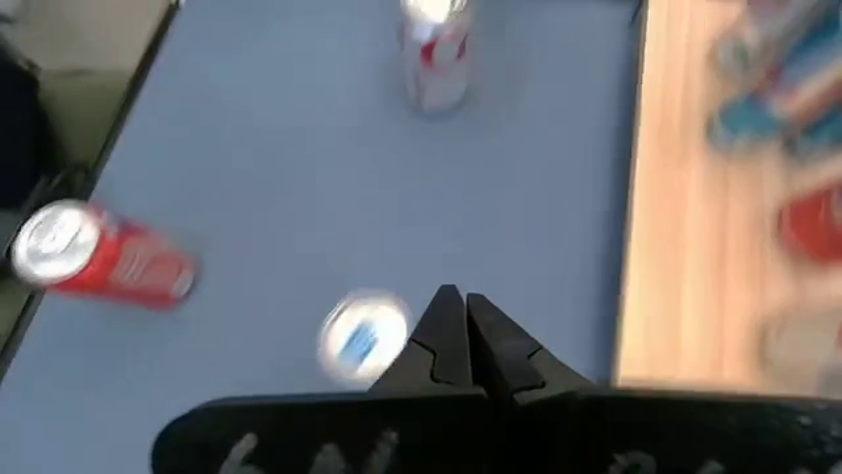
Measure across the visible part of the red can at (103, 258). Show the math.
Physical span ≈ 5.8 cm
Edges: (93, 295), (115, 217)
Span in the image = √((115 - 93)² + (295 - 217)²) = 81 px
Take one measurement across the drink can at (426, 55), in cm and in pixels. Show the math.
Physical span ≈ 5.6 cm
Edges: (403, 55), (466, 55)
Span in the image = 466 - 403 = 63 px
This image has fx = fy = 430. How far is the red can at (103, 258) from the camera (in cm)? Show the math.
Distance = focal length · physical span / span in the image = 430 · 5.8 / 81 = 30.8 cm
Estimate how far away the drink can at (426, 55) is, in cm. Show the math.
Distance = focal length · physical span / span in the image = 430 · 5.6 / 63 = 38.2 cm
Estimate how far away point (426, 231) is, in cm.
40.8
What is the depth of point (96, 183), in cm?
43.1
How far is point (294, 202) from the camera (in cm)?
42.0
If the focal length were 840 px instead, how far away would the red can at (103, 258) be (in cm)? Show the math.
Distance = focal length · physical span / span in the image = 840 · 5.8 / 81 = 60.1 cm
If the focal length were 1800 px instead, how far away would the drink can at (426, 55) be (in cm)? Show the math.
Distance = focal length · physical span / span in the image = 1800 · 5.6 / 63 = 160.0 cm
